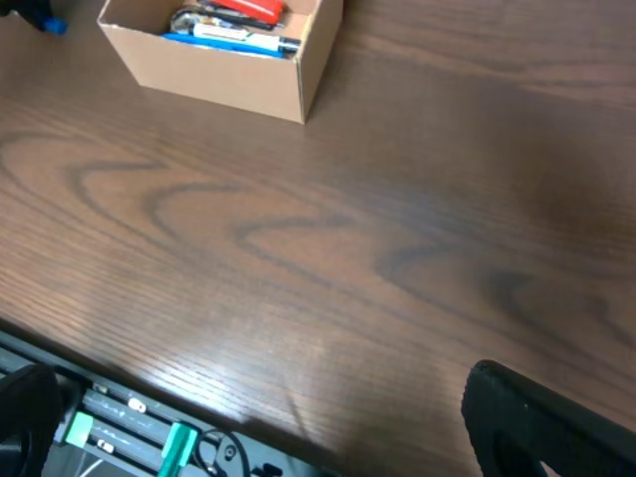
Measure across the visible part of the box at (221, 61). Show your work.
Real size ≈ 19.8 cm
Endpoints: (125, 61), (325, 61)
Size in pixels = 325 - 125 = 200 px
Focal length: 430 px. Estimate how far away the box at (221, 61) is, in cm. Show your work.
Depth = focal length · real size / size in pixels = 430 · 19.8 / 200 = 42.6 cm
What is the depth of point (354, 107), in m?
0.43
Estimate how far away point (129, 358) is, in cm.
39.4
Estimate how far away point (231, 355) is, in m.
0.38
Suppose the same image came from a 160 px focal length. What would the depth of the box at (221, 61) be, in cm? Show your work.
Depth = focal length · real size / size in pixels = 160 · 19.8 / 200 = 15.8 cm
